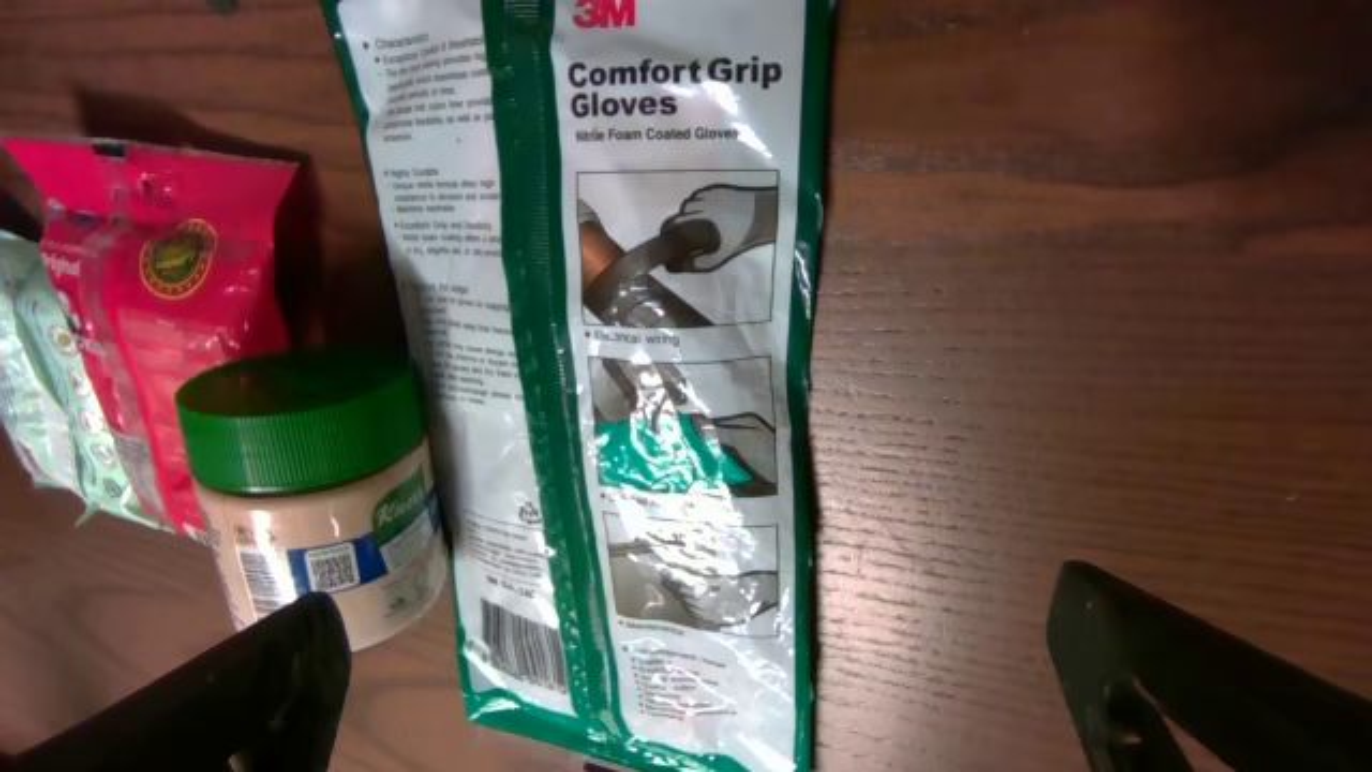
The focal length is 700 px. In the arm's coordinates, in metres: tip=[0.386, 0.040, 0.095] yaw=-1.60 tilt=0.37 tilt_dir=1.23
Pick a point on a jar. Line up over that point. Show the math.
Jar: pixel (303, 421)
Where the gripper would land: (815, 398)
Offset right in the image ≈ -0.127 m
Offset up in the image ≈ -0.006 m
Image right, in the arm's axes = (cos(yaw), sin(yaw)) = (cos(-1.60), sin(-1.60)) = (-0.029, -1.000)
Image up, in the arm's axes = (-sin(yaw), cos(yaw)) = (1.000, -0.029)
Move = offset right × image right + offset up × image up = -0.127 × (-0.029, -1.000) + (-0.006) × (1.000, -0.029) = (-0.002, 0.127) m
Goal = tip + move = (0.386, 0.040) + (-0.002, 0.127) = (0.384, 0.167) m
Distance to move = √((-0.002)² + 0.127²) = 0.127 m
Lined up already (within 0.02 m)? 0.127 ≥ 0.02, so no
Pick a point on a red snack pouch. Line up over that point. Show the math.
Red snack pouch: pixel (159, 258)
Where the gripper would land: (815, 398)
Offset right in the image ≈ -0.209 m
Offset up in the image ≈ 0.031 m
Image right, in the arm's axes = (cos(yaw), sin(yaw)) = (cos(-1.60), sin(-1.60)) = (-0.029, -1.000)
Image up, in the arm's axes = (-sin(yaw), cos(yaw)) = (1.000, -0.029)
Move = offset right × image right + offset up × image up = -0.209 × (-0.029, -1.000) + 0.031 × (1.000, -0.029) = (0.037, 0.208) m
Goal = tip + move = (0.386, 0.040) + (0.037, 0.208) = (0.423, 0.248) m
Distance to move = √(0.037² + 0.208²) = 0.211 m
Lined up already (within 0.02 m)? 0.211 ≥ 0.02, so no
